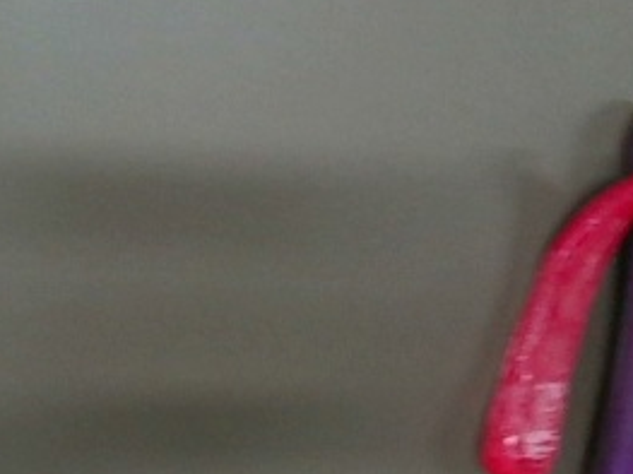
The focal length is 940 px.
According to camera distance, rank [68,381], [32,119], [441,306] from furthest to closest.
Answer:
[441,306], [68,381], [32,119]

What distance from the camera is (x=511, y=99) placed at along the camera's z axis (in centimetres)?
39.9

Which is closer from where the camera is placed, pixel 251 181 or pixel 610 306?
pixel 251 181

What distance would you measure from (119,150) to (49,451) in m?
0.13

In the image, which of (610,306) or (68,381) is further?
(610,306)

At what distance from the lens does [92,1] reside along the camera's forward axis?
357 mm

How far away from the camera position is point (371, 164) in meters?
0.39

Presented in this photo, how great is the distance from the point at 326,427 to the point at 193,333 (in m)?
0.07

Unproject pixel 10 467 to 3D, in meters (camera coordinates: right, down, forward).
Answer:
(-0.133, 0.100, 0.388)

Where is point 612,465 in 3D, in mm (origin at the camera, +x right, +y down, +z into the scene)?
(133, 104, 420)

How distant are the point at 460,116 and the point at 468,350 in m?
0.10

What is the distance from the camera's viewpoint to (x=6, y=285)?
372mm

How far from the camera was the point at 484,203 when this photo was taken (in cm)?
40.7

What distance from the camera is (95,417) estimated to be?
39.1 centimetres

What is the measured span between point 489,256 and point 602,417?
0.09 metres

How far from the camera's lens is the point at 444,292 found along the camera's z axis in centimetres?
41.2

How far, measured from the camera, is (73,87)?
1.189ft

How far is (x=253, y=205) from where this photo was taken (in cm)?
38.6

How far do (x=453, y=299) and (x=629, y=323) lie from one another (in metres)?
0.07

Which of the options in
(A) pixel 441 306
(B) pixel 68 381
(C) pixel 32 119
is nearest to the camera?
(C) pixel 32 119

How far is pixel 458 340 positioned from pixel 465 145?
3.36 inches

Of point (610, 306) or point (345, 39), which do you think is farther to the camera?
point (610, 306)

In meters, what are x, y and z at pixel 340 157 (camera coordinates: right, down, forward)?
(0.009, -0.031, 0.390)
